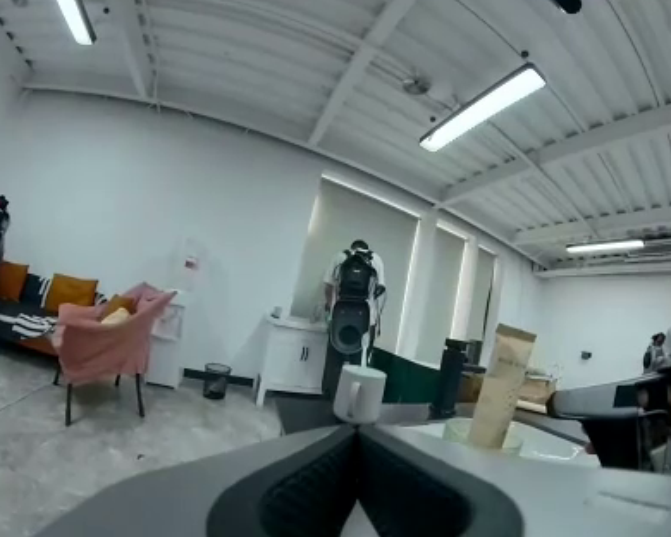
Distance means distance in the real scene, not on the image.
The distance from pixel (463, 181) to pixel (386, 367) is 2.6 m.
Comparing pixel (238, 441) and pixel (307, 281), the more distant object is pixel (307, 281).
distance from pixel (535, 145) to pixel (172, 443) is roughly 3.9 m
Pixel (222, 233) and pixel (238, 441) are 2.0 m apart.
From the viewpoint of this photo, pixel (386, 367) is 2.8 m away.
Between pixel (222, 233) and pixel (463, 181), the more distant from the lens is pixel (463, 181).
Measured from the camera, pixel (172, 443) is 1.3 m away.
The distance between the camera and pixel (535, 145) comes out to 2.1 m.
